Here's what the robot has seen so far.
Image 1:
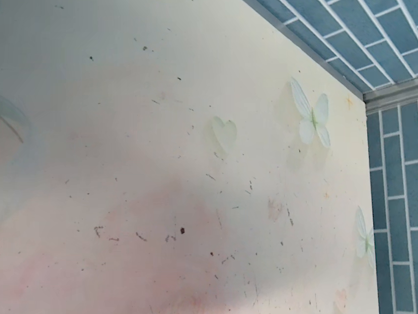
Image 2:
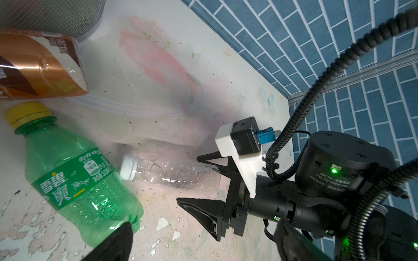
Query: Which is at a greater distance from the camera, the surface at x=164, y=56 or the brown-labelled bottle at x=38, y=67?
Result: The surface at x=164, y=56 is the farther one.
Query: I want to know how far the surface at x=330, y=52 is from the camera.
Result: The surface at x=330, y=52 sits about 51.6 centimeters away.
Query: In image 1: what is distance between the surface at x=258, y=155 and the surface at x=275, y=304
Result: It comes to 15.4 centimeters.
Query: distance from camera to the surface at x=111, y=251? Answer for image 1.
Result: 24.6 centimeters, roughly.
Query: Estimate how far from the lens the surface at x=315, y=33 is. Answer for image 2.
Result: I'd estimate 45.0 centimeters.
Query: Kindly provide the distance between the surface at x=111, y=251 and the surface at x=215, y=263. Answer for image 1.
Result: I get 9.6 centimeters.
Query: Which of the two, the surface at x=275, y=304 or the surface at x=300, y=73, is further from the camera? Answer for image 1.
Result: That's the surface at x=300, y=73.
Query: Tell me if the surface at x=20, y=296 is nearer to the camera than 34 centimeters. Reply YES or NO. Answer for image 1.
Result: YES
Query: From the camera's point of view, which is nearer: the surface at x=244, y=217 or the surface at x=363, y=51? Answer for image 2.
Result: The surface at x=363, y=51 is in front.
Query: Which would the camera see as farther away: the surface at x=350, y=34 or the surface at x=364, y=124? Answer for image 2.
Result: The surface at x=364, y=124.
